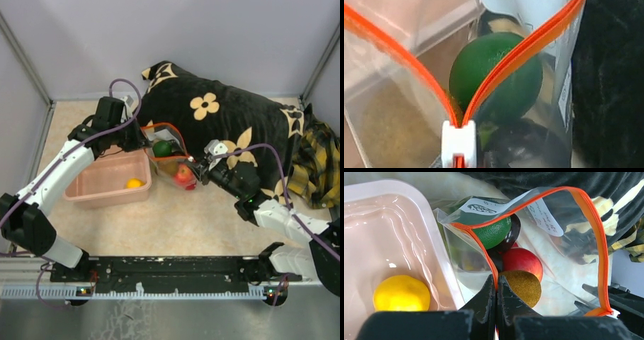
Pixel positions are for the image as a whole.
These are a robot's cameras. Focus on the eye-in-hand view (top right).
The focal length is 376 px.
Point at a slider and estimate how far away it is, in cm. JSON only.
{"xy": [458, 145], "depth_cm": 12.8}
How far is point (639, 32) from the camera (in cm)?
28.0
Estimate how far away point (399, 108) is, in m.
0.17
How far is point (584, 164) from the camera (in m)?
0.37
